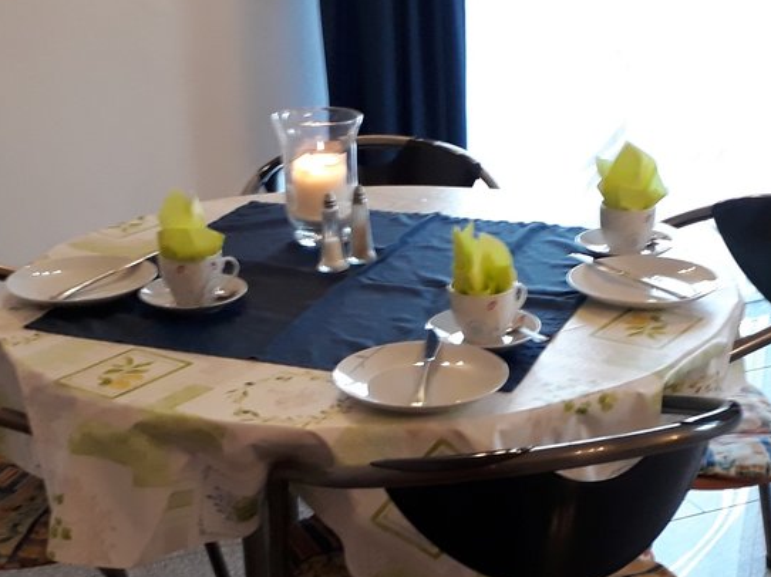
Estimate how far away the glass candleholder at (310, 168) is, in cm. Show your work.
Edge pixels: (306, 108), (315, 247)
Real size ≈ 21.7 cm
Size in pixels = √((315 - 306)² + (247 - 108)²) = 139 px
Focal length ≈ 1330 px
Distance = focal length × real size / size in pixels = 1330 × 21.7 / 139 = 207.6 cm
